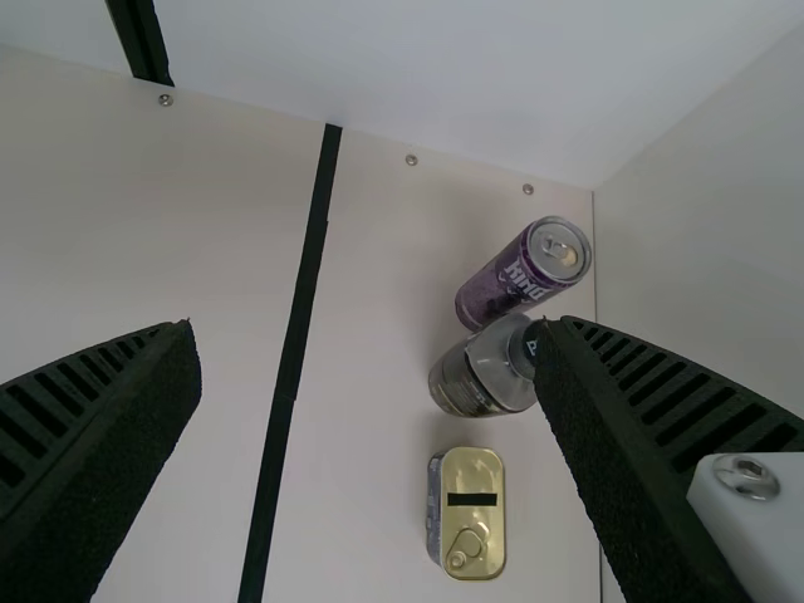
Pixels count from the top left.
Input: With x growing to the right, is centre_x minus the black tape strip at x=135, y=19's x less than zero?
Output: No
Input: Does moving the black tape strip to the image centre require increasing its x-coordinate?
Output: Yes
